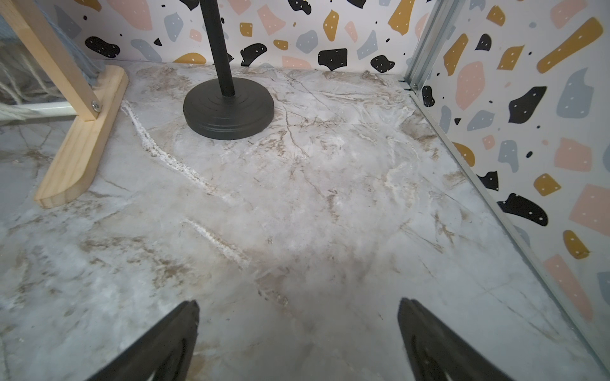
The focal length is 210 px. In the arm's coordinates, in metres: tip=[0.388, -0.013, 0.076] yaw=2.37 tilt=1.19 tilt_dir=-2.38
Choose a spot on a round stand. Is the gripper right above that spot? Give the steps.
Round stand: pixel (223, 118)
Where the gripper would land: (294, 335)
Offset right in the image ≈ -0.086 m
Offset up in the image ≈ 0.189 m
Image right, in the arm's axes = (cos(yaw), sin(yaw)) = (cos(2.37), sin(2.37)) = (-0.717, 0.697)
Image up, in the arm's axes = (-sin(yaw), cos(yaw)) = (-0.697, -0.717)
Move = offset right · image right + offset up · image up = -0.086 · (-0.717, 0.697) + 0.189 · (-0.697, -0.717) = (-0.070, -0.195) m
New position = tip + move = (0.388, -0.013) + (-0.070, -0.195) = (0.318, -0.208) m
Length of the move = √((-0.070)² + (-0.195)²) = 0.207 m
Lined up (within 0.02 m)? 0.207 ≥ 0.02, so no
